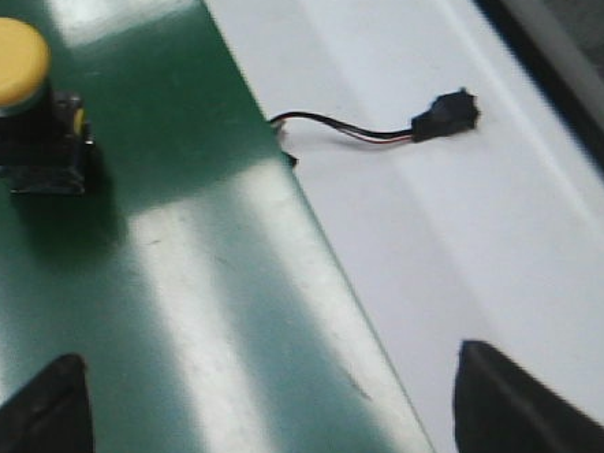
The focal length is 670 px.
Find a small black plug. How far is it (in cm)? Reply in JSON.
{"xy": [454, 114], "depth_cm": 38.3}
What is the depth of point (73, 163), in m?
0.259
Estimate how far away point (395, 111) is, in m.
0.397
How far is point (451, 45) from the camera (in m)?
0.420
